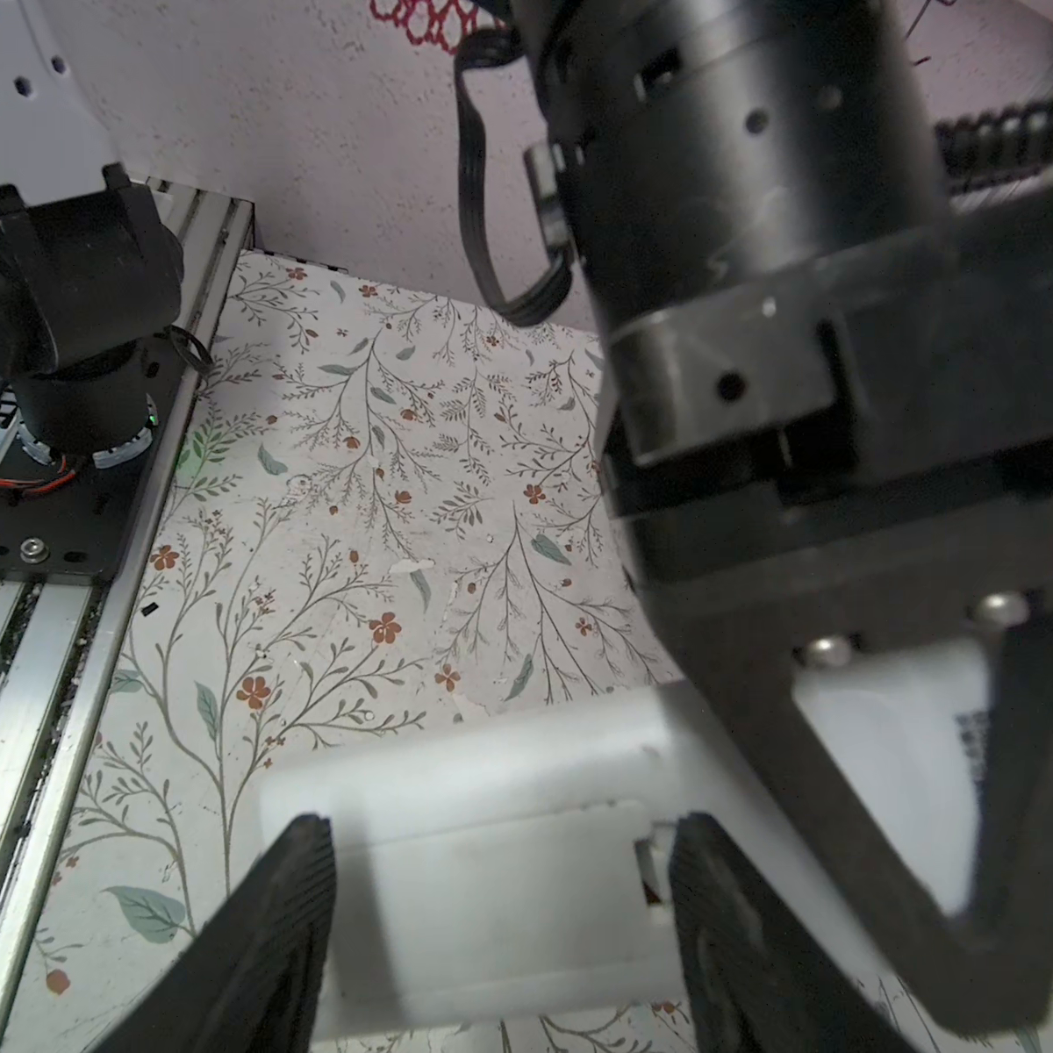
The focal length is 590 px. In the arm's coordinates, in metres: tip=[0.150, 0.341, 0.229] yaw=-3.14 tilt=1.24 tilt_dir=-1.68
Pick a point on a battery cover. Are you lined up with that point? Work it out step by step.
Battery cover: at (489, 875)
Spot straight below the gripper: (489, 856)
Gap right in the picture ≈ 0.001 m
Gap up in the picture ≈ -0.002 m
Picture right, in the arm's axes = (cos(yaw), sin(yaw)) = (cos(-3.14), sin(-3.14)) = (-1.000, -0.002)
Picture up, in the arm's axes = (-sin(yaw), cos(yaw)) = (0.002, -1.000)
Move = gap right × picture right + gap up × picture up = 0.001 × (-1.000, -0.002) + (-0.002) × (0.002, -1.000) = (-0.001, 0.002) m
Target = tip + move = (0.150, 0.341) + (-0.001, 0.002) = (0.149, 0.343) m
Distance to move = √((-0.001)² + 0.002²) = 0.002 m
Lined up (within 0.02 m)? 0.002 < 0.02, so yes
